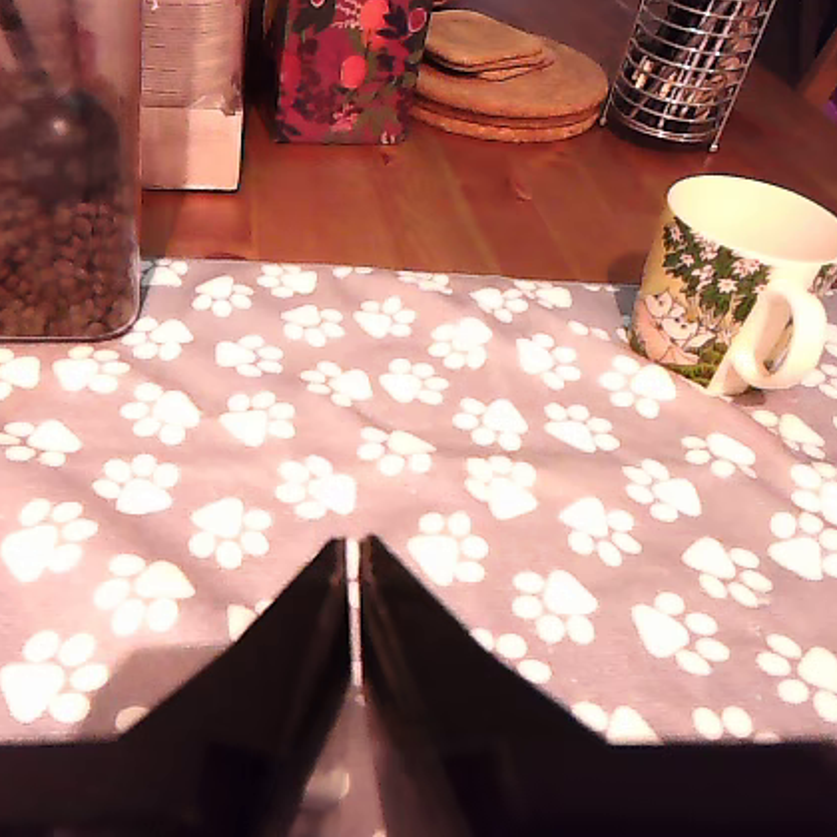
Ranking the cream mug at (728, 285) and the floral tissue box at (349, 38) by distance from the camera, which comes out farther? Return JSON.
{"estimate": "floral tissue box"}

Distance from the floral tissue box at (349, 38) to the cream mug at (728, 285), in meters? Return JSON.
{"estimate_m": 0.293}

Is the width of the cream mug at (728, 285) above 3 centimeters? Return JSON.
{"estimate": true}

